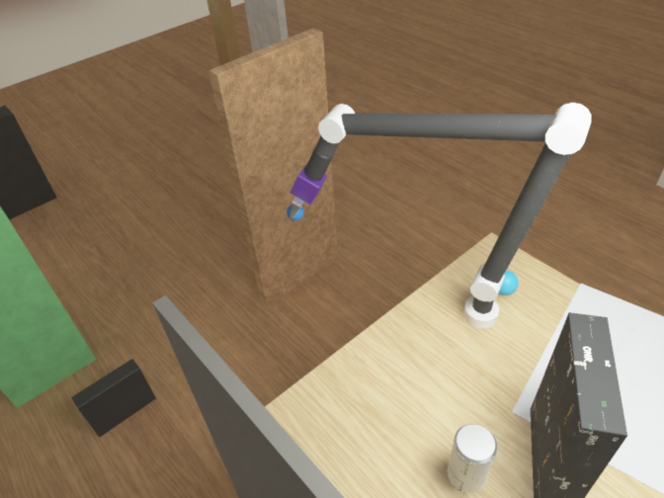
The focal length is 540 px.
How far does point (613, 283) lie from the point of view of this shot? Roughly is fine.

The depth is 2388 millimetres.

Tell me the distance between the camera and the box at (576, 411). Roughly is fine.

It's 709 millimetres away.

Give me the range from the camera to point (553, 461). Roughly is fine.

About 794 millimetres from the camera.

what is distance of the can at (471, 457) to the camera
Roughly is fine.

829 millimetres or so.

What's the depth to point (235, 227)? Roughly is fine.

Roughly 2789 millimetres.

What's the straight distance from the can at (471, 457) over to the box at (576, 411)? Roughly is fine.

Estimated: 192 millimetres.

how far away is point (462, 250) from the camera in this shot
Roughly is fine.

Around 2582 millimetres.

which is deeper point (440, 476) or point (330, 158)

Farther: point (330, 158)

